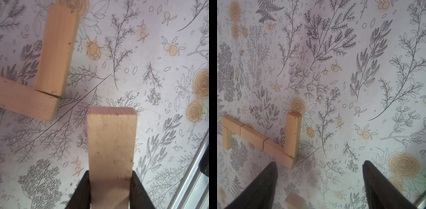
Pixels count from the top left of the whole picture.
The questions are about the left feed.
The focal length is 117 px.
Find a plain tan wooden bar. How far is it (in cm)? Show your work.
Location: (111, 144)
Endpoints: (88, 157), (133, 157)
Apparent span = 133 - 88 = 45 px
Real span ≈ 2.8 cm
Depth = focal length · real span / apparent span = 117 · 2.8 / 45 = 7.3 cm
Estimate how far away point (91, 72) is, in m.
0.144
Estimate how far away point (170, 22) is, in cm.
15.1
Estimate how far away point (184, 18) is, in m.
0.153
